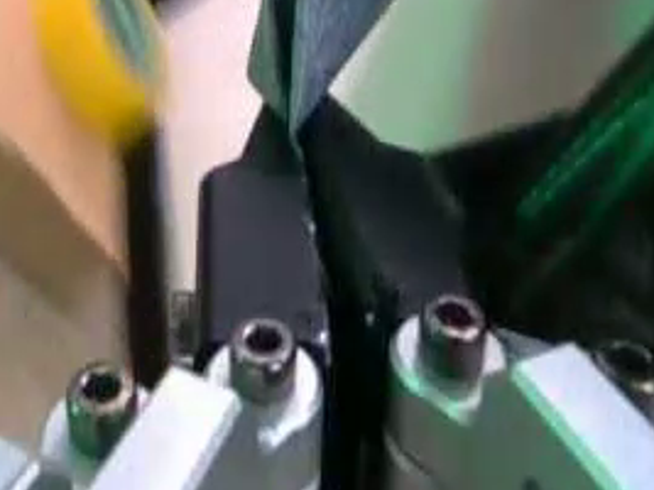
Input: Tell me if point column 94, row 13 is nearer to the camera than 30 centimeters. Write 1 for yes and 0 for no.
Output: 0
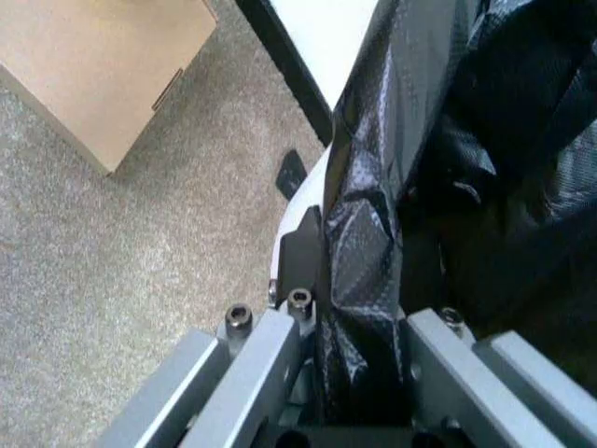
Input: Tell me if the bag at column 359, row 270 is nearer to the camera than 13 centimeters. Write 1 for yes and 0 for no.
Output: 1
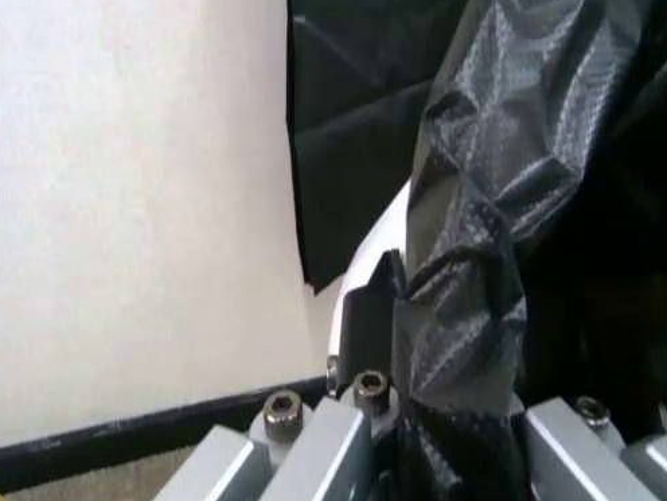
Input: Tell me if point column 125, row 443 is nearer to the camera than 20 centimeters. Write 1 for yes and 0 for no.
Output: 0
